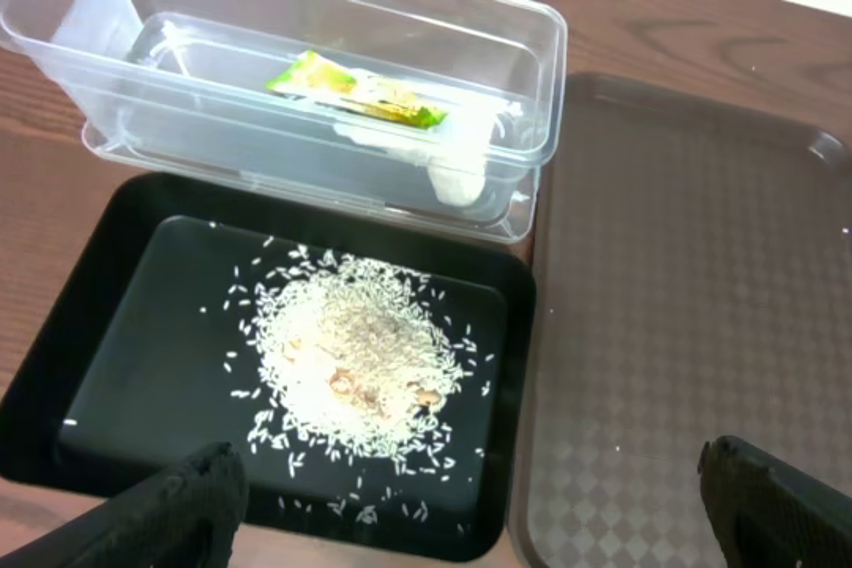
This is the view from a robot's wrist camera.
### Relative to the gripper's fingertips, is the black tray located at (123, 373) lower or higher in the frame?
higher

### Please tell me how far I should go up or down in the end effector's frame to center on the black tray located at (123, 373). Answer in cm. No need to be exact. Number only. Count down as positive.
11

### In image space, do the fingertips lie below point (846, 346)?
yes

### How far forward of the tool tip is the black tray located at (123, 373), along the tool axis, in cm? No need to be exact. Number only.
18

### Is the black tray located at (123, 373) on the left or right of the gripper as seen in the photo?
left

